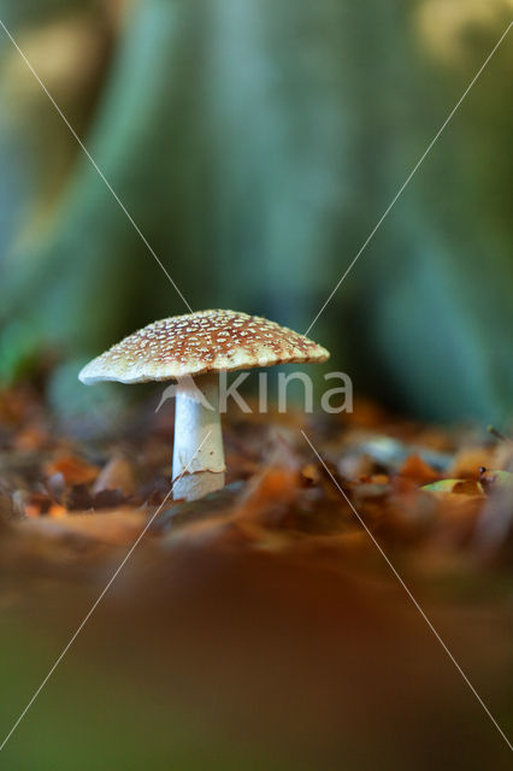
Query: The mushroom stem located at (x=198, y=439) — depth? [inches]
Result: 13.8in.
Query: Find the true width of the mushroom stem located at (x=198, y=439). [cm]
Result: 2.2cm.
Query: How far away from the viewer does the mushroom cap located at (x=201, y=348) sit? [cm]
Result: 30.0cm.
